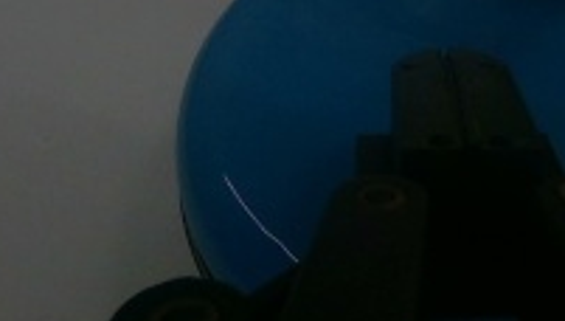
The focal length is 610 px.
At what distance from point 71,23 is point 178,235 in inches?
3.33

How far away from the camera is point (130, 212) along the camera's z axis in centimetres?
14.9

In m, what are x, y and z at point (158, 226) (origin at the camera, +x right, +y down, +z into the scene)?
(-0.027, 0.014, 0.146)

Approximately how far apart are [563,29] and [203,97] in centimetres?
8.1

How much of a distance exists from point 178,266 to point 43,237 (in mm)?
33

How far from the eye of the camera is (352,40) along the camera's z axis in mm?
135

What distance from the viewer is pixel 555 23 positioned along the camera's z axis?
0.417ft

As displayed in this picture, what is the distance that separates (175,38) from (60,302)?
0.079 metres

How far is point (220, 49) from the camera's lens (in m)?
0.142

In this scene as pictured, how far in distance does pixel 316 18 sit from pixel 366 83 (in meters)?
0.024

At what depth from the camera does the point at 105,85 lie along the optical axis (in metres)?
0.175

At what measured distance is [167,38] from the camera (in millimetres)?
183

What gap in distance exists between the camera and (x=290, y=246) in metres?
0.107

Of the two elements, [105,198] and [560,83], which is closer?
[560,83]

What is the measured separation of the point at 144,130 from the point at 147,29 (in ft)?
0.128

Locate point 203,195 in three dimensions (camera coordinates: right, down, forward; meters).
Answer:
(-0.014, 0.007, 0.123)

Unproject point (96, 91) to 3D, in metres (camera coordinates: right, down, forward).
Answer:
(-0.048, -0.019, 0.174)

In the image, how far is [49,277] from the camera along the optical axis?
5.64 inches

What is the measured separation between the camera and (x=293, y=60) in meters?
0.135
